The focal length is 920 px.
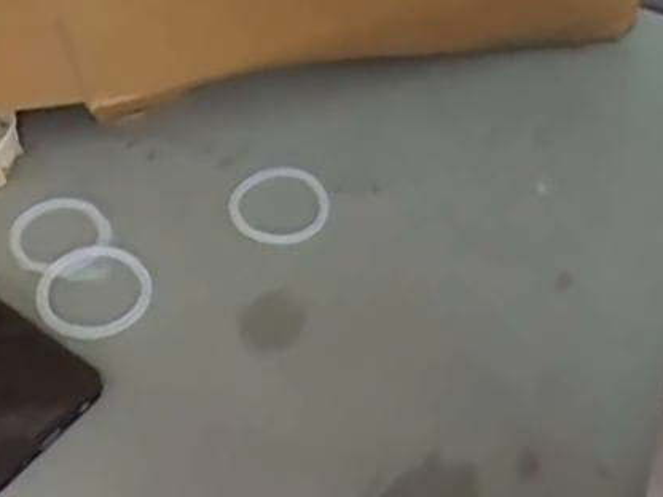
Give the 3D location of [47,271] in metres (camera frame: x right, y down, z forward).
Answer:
(-0.154, 0.013, 0.503)

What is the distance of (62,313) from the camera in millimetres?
486

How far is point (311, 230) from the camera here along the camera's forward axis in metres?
0.530

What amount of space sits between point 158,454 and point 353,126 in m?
0.274

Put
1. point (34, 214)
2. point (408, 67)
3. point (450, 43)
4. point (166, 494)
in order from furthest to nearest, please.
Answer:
point (450, 43)
point (408, 67)
point (34, 214)
point (166, 494)

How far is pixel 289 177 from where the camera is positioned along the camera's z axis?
21.46 inches

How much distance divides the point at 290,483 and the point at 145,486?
6.5cm

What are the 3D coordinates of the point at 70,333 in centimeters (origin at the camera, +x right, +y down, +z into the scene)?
(-13.3, 4.4, 47.5)

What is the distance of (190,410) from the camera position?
44.0 cm

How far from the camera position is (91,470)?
41.5 centimetres

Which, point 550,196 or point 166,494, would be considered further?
point 550,196

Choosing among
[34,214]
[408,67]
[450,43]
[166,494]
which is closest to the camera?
[166,494]

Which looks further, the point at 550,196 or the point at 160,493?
the point at 550,196

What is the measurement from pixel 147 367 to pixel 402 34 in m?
0.673

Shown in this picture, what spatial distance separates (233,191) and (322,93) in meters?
0.125

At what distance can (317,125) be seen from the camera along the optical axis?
63.1cm

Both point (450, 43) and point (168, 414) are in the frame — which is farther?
point (450, 43)

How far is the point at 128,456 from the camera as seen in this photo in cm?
42.3

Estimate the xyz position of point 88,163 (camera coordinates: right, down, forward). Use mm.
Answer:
(-147, -51, 559)

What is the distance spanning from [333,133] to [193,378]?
230mm

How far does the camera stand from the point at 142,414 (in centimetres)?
43.9

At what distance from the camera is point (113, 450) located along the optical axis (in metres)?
0.424
